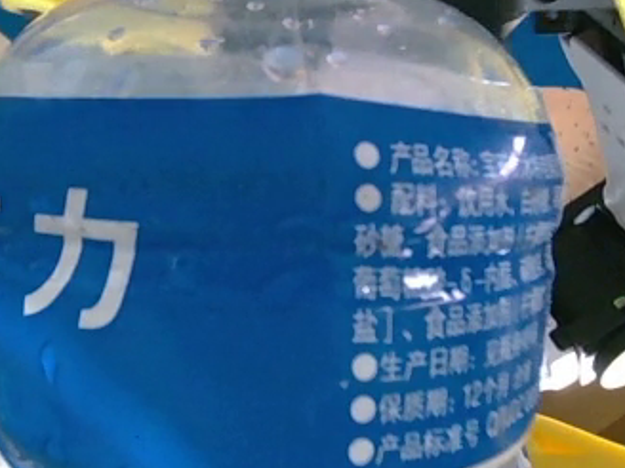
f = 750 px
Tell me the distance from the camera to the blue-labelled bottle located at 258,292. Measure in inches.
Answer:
2.1
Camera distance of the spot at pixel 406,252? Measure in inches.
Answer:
2.2
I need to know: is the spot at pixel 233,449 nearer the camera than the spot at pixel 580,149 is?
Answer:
Yes.
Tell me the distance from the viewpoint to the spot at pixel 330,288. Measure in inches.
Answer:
2.1
